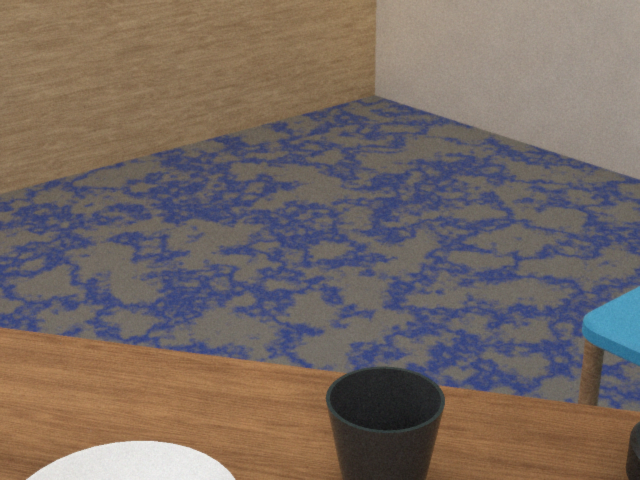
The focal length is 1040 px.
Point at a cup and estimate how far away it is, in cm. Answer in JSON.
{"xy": [384, 410], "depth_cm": 79.1}
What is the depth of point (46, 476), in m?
0.741
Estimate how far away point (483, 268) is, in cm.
265.3
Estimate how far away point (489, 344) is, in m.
2.307
